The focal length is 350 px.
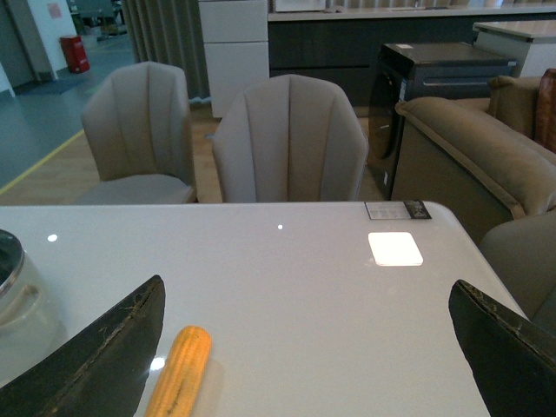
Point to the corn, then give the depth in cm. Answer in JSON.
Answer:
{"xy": [178, 373], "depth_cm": 40.0}

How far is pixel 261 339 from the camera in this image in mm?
496

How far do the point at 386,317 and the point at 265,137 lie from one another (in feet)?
2.286

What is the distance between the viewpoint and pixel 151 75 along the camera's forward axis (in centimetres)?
129.3

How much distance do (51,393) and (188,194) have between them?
1411mm

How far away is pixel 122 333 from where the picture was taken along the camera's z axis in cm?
7.6

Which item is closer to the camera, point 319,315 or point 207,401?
point 207,401

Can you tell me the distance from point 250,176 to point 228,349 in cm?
69.9

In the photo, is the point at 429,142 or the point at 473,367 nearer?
the point at 473,367

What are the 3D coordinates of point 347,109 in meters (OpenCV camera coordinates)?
(0.209, -0.315, 1.049)

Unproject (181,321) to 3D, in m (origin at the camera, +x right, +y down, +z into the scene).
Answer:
(-0.146, 0.164, 0.518)

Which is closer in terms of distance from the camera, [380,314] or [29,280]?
[29,280]

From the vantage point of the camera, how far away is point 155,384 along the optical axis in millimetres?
430

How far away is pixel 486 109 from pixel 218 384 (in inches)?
67.48

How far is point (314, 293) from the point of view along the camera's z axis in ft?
1.914

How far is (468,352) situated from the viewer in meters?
0.091

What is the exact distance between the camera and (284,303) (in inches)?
22.14

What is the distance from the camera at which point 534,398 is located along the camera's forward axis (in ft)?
0.234
